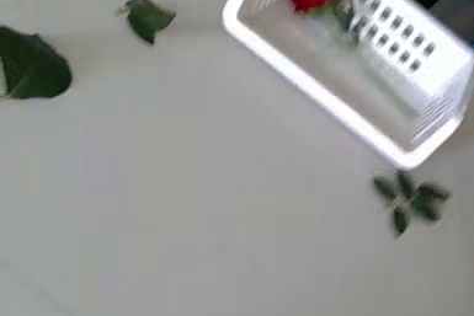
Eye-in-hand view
Does the broad leaf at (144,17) stay within the width that fits between gripper fingers opened to 0.09 meters?
yes
Move the broad leaf, not the camera: which way, horizontally, gets it centred in the image?
right
